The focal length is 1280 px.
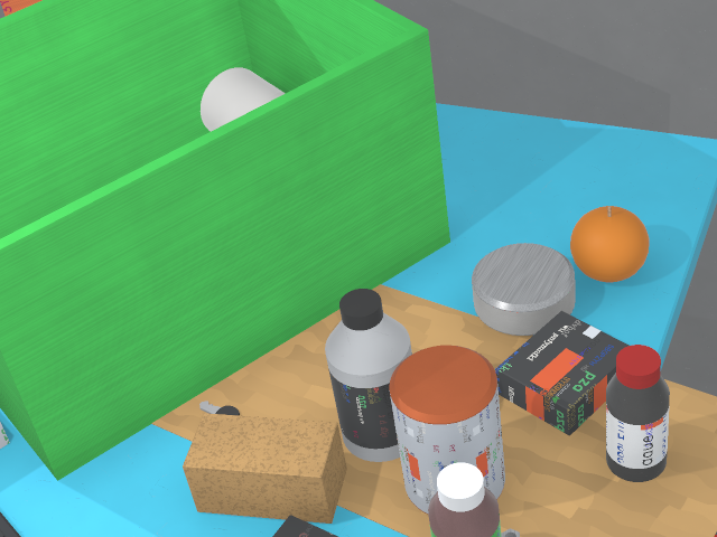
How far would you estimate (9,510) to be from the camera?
3.204 ft

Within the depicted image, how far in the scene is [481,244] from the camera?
1.142 meters

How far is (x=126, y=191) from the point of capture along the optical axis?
90.2 cm

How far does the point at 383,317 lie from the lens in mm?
911

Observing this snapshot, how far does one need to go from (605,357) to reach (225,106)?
435 mm

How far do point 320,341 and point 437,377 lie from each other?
22.0 centimetres

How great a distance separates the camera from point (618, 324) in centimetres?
104.3

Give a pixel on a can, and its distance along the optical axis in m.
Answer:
[446,418], 0.843 m

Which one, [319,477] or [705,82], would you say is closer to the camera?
[319,477]

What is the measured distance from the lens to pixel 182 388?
40.49 inches

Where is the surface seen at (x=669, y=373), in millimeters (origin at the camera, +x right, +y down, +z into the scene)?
(385, 130, 1572)

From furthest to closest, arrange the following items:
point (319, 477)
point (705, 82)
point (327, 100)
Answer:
point (705, 82)
point (327, 100)
point (319, 477)

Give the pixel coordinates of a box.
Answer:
[560,371]

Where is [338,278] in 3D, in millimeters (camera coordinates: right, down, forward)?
(-17, 8, 1081)

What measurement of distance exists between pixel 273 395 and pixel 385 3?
0.532m

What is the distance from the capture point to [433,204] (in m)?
1.110

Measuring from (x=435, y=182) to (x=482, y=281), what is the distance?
10.4cm

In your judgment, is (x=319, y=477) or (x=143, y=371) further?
(x=143, y=371)

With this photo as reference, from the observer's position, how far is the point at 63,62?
1157 mm
